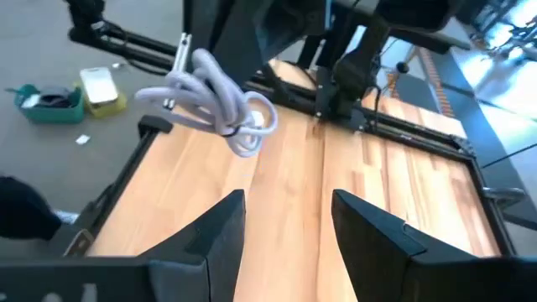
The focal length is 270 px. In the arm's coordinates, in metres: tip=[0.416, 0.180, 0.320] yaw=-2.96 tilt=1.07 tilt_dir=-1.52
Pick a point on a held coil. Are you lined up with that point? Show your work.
Held coil: at (220, 103)
Spot straight below the gripper: below the image
Gap right in the image ~ -0.033 m
Gap up in the image ~ 0.023 m
Image right, in the arm's axes = (cos(yaw), sin(yaw)) = (cos(-2.96), sin(-2.96)) = (-0.984, -0.181)
Image up, in the arm's axes = (-sin(yaw), cos(yaw)) = (0.181, -0.984)
Move = gap right * image right + gap up * image up = -0.033 * (-0.984, -0.181) + 0.023 * (0.181, -0.984) = (0.037, -0.017) m
Goal = tip + move = (0.416, 0.180) + (0.037, -0.017) = (0.453, 0.163) m
Distance to move = sqrt(0.037**2 + (-0.017)**2) = 0.041 m
Lined up (within 0.02 m)? 0.041 >= 0.02, so no
